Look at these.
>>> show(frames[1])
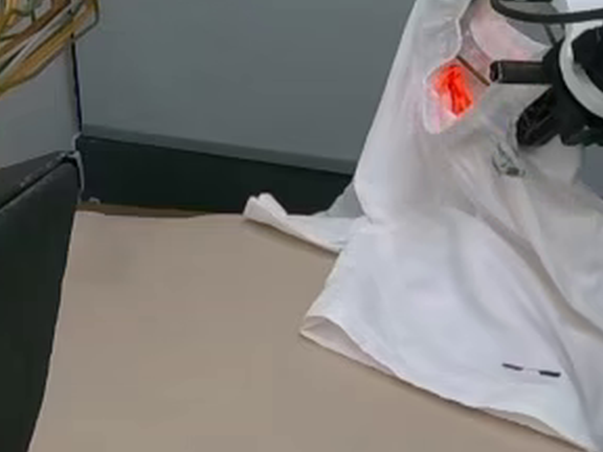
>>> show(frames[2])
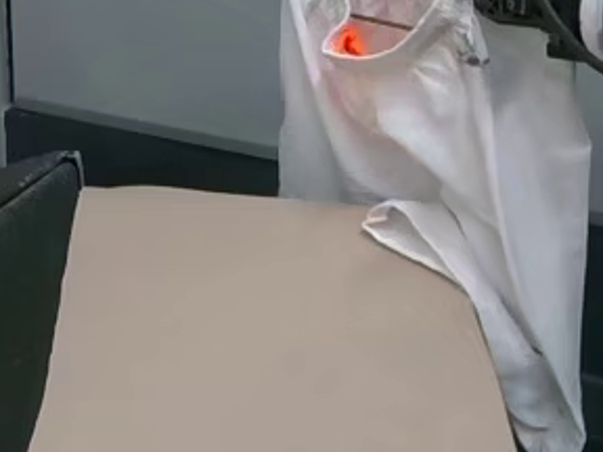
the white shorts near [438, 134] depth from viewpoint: 61.4 cm.
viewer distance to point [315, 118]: 70.1 cm.
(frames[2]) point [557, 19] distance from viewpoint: 47.2 cm.
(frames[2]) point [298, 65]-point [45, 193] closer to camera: Point [45, 193].
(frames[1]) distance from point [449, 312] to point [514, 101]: 16.1 cm.
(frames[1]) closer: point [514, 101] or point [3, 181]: Point [3, 181].
